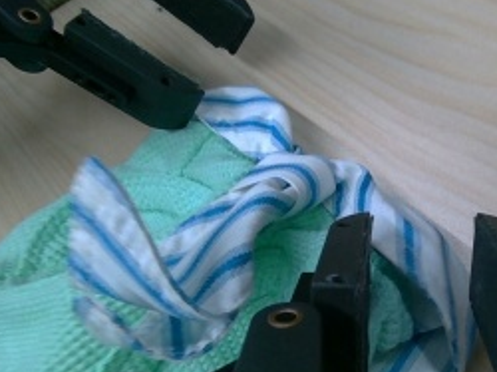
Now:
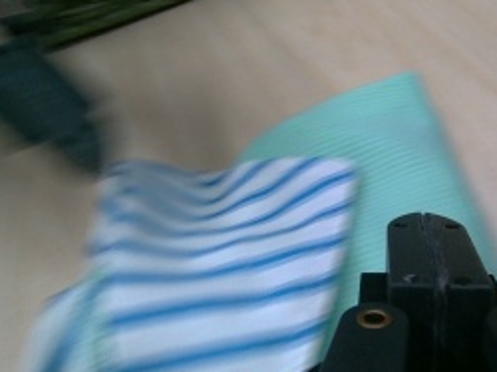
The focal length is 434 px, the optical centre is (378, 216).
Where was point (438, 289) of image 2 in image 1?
on the gripper
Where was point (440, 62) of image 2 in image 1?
hidden
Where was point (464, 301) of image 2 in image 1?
on the gripper
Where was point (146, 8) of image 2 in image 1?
out of view
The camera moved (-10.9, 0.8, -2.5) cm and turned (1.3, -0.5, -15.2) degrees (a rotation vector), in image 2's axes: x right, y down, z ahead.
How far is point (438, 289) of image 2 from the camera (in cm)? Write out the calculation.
Match in image 1: it moves with the camera, so can't triangulate
Estimated depth ≈ 7.5 cm
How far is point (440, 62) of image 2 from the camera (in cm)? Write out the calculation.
Match in image 1: hidden, so can't triangulate
Estimated depth ≈ 23.0 cm
